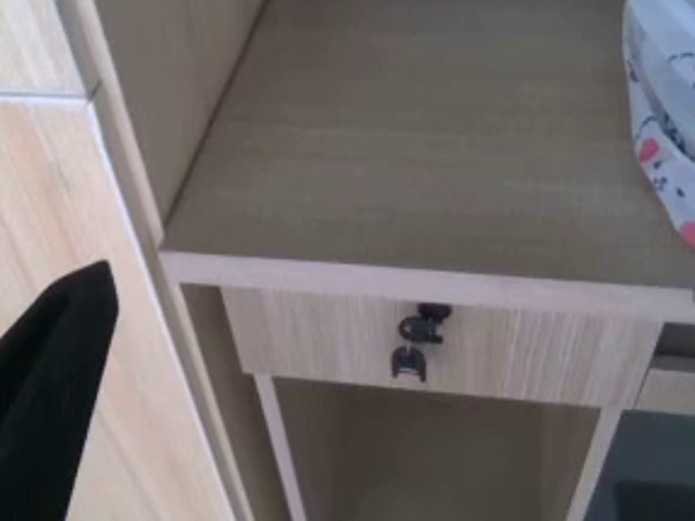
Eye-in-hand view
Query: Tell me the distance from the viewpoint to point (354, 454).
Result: Its depth is about 92.6 centimetres.
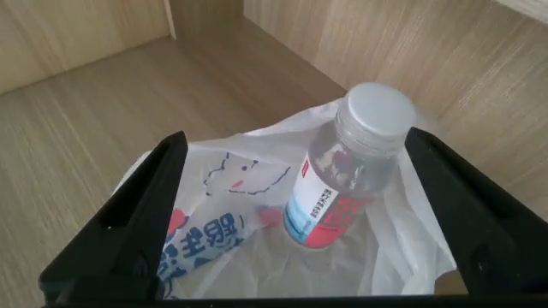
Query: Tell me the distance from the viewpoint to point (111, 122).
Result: Its depth is about 35.3 centimetres.
